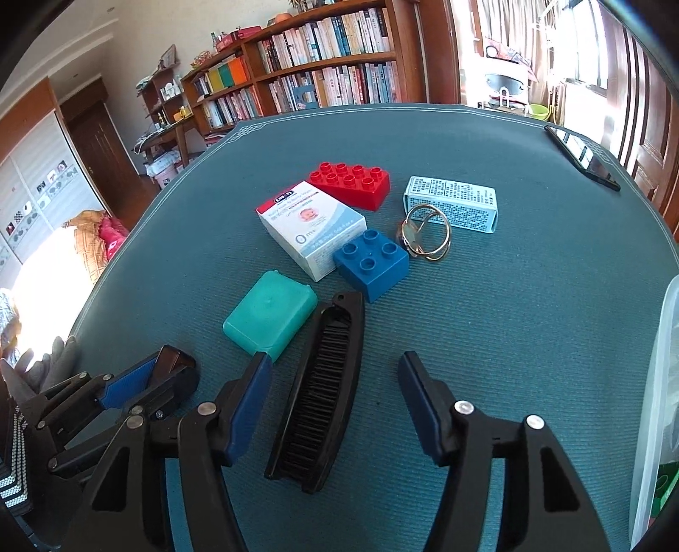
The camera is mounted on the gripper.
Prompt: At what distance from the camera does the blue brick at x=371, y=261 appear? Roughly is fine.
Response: Maybe 14 centimetres.

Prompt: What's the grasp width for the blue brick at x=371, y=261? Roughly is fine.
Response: Something like 3 centimetres.

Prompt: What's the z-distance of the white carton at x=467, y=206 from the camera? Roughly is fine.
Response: The depth is 15 centimetres.

